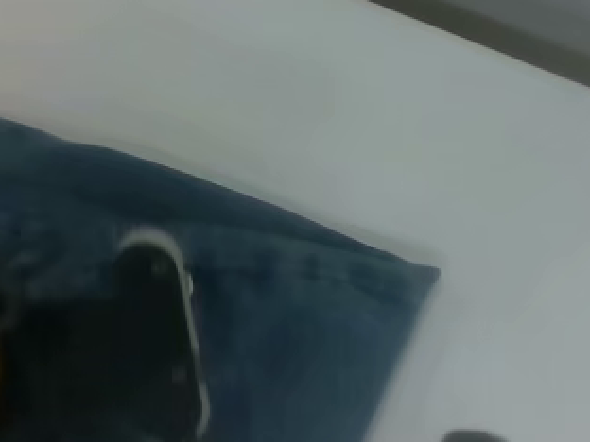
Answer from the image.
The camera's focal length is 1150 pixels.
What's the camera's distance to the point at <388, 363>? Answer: approximately 55.9 centimetres
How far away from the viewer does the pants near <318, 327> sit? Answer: approximately 56.3 centimetres
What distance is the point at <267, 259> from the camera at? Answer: approximately 57.7 centimetres
